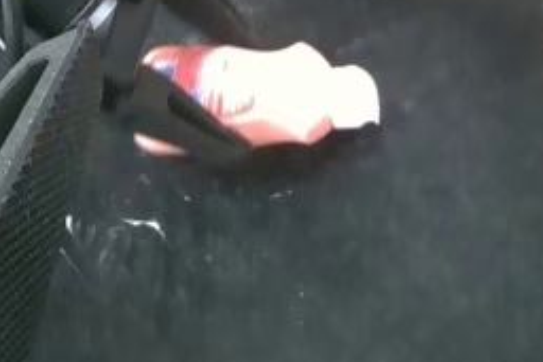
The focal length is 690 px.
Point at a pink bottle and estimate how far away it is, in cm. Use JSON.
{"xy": [283, 98], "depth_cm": 31.0}
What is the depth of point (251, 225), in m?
0.311
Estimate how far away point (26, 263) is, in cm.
9.6
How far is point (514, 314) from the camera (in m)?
0.268
